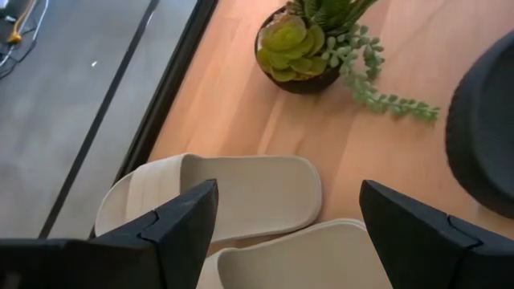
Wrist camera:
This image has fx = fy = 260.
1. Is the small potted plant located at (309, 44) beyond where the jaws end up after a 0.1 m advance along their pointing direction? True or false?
True
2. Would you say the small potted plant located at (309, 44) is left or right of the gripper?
right
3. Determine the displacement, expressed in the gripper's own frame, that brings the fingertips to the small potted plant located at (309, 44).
0.036 m right, 0.063 m up and 0.164 m forward
